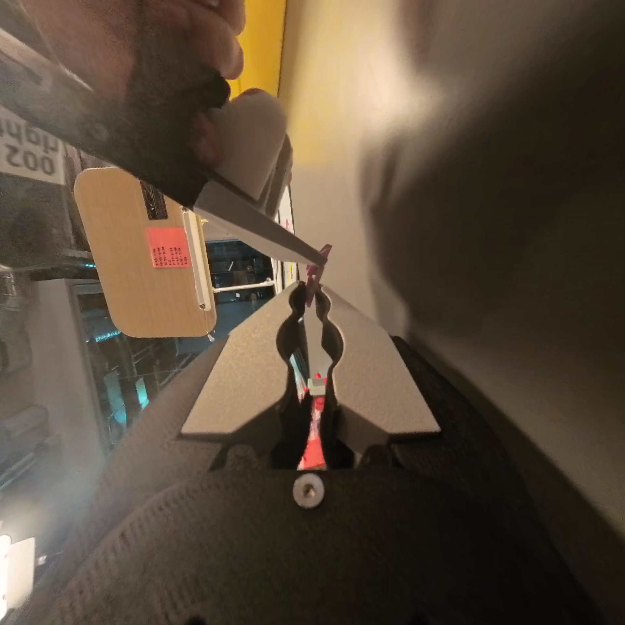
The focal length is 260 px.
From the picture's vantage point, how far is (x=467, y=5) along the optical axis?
7.0 centimetres

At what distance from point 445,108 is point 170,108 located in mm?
97

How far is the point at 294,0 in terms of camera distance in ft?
0.75

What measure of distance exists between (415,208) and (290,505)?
0.333ft

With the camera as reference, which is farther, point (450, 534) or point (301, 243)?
point (301, 243)

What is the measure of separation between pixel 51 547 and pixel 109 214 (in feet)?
12.65

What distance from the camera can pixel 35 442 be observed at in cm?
238.6

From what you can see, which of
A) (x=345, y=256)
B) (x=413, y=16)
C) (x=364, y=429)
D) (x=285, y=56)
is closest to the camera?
(x=364, y=429)

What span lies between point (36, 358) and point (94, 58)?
3.48 m

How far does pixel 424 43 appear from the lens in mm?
87

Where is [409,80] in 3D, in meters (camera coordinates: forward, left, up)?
(0.095, -0.035, 0.085)

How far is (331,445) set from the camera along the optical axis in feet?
0.37

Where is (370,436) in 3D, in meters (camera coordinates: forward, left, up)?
(0.066, -0.015, -0.031)

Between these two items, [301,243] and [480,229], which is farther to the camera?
[301,243]

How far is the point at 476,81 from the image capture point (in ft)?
0.23

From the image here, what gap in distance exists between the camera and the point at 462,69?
0.242ft

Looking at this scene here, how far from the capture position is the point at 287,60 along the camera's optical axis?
279 millimetres
